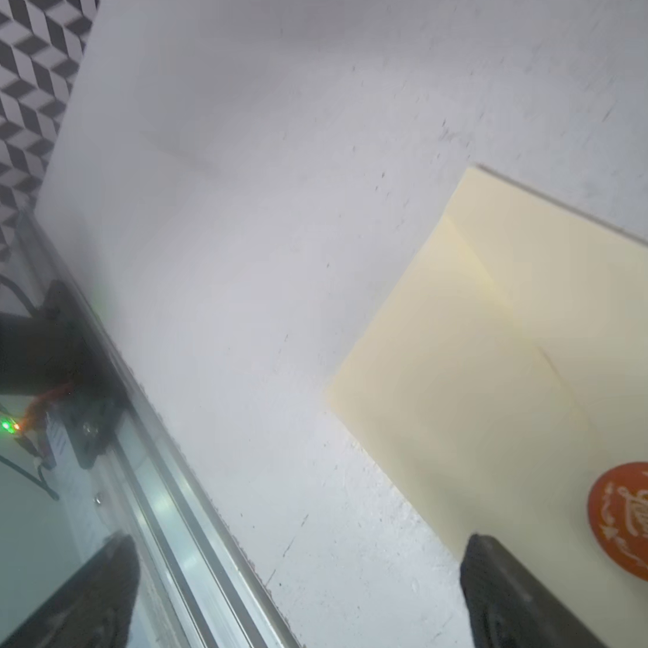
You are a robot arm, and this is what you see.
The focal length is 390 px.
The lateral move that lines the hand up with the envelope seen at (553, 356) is 9 centimetres right.
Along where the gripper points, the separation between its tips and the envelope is 5 centimetres.
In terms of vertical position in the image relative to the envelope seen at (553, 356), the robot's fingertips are further down.
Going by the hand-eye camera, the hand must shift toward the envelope up.
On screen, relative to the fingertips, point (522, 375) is higher.
